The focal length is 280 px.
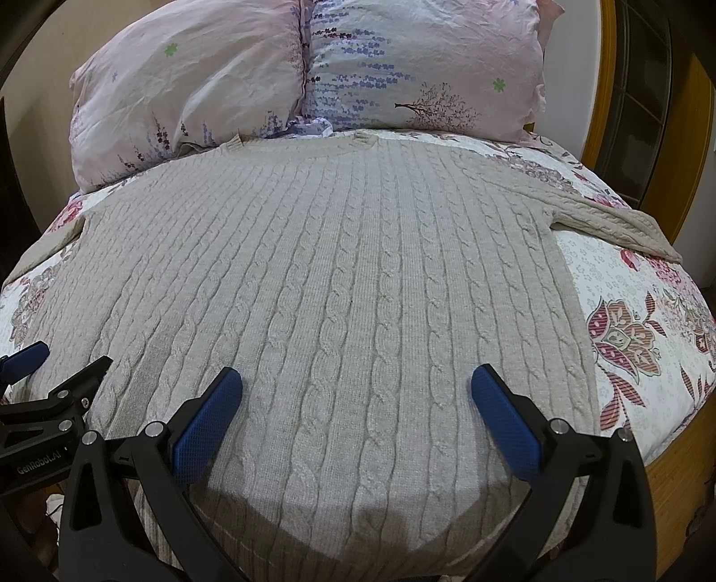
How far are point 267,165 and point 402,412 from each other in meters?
0.291

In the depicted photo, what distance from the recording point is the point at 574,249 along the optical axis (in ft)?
0.577

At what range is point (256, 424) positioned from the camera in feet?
0.327

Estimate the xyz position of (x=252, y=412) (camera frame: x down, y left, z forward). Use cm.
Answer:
(5.0, 4.4, 10.3)

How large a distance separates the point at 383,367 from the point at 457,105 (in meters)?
0.412

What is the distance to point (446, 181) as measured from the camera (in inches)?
9.30

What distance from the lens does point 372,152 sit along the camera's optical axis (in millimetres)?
290

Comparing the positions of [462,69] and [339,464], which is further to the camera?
[462,69]

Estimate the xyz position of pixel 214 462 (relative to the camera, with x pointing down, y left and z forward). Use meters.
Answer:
(0.069, 0.058, 0.087)

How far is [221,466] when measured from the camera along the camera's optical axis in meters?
0.086

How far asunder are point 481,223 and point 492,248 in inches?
1.21

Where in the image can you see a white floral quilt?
(635,322)

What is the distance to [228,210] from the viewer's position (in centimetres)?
21.3

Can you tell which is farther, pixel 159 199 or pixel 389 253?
pixel 159 199

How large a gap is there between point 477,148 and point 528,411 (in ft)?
1.267

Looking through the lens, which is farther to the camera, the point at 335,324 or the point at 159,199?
the point at 159,199

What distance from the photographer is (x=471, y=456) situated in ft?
0.290

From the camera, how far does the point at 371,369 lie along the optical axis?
117 millimetres
